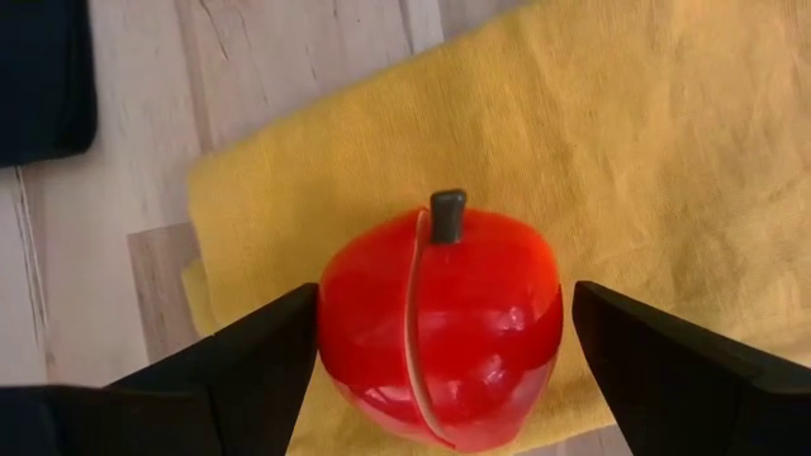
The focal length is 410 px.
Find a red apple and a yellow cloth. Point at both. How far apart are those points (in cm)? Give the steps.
Red apple: pixel (439, 322), depth ≈ 8.3 cm
Yellow cloth: pixel (608, 139), depth ≈ 11.3 cm
Offset in the image plane ≈ 6.5 cm
Depth offset = 11.3 − 8.3 = 3.0 cm
Total distance = √(offset in the image plane² + depth offset²) = √(6.5² + 3.0²) = 7.2 cm
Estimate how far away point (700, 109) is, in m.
0.109
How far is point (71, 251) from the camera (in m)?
0.162
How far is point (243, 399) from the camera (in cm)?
6.7
